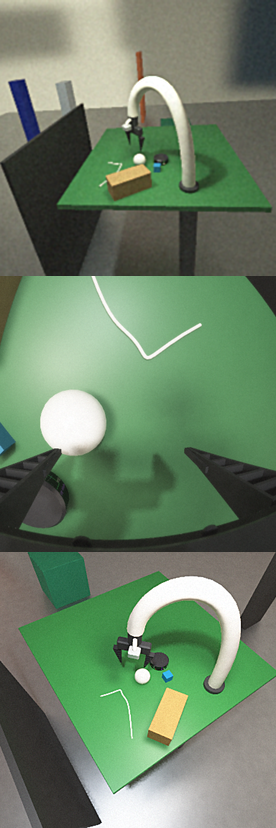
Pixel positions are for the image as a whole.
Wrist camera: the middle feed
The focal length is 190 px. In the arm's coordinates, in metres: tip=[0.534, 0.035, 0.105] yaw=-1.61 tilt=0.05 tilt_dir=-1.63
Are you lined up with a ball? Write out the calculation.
Ball: at (73, 422)
Spot straight below the gripper: (115, 425)
Offset right in the picture ≈ -0.040 m
Offset up in the picture ≈ 0.017 m
Picture right, in the arm's axes = (cos(yaw), sin(yaw)) = (cos(-1.61), sin(-1.61)) = (-0.039, -0.999)
Picture up, in the arm's axes = (-sin(yaw), cos(yaw)) = (0.999, -0.039)
Move = offset right · picture right + offset up · picture up = -0.040 · (-0.039, -0.999) + 0.017 · (0.999, -0.039) = (0.019, 0.039) m
Goal = tip + move = (0.534, 0.035) + (0.019, 0.039) = (0.553, 0.074) m
Length of the move = √(0.019² + 0.039²) = 0.043 m
Lined up (within 0.02 m)? 0.043 ≥ 0.02, so no
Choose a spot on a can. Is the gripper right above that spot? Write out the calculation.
Can: at (48, 504)
Spot straight below the gripper: (115, 425)
Offset right in the picture ≈ -0.079 m
Offset up in the picture ≈ -0.092 m
Picture right, in the arm's axes = (cos(yaw), sin(yaw)) = (cos(-1.61), sin(-1.61)) = (-0.039, -0.999)
Picture up, in the arm's axes = (-sin(yaw), cos(yaw)) = (0.999, -0.039)
Move = offset right · picture right + offset up · picture up = -0.079 · (-0.039, -0.999) + (-0.092) · (0.999, -0.039) = (-0.089, 0.083) m
Goal = tip + move = (0.534, 0.035) + (-0.089, 0.083) = (0.445, 0.118) m
Length of the move = √((-0.089)² + 0.083²) = 0.122 m
Lined up (within 0.02 m)? 0.122 ≥ 0.02, so no
